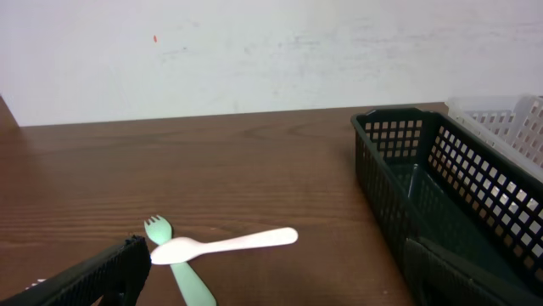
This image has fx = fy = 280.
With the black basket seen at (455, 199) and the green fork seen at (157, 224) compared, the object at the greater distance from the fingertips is the black basket.
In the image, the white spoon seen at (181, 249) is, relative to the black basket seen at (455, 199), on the left.
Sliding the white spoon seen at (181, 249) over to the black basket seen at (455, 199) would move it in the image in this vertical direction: up.
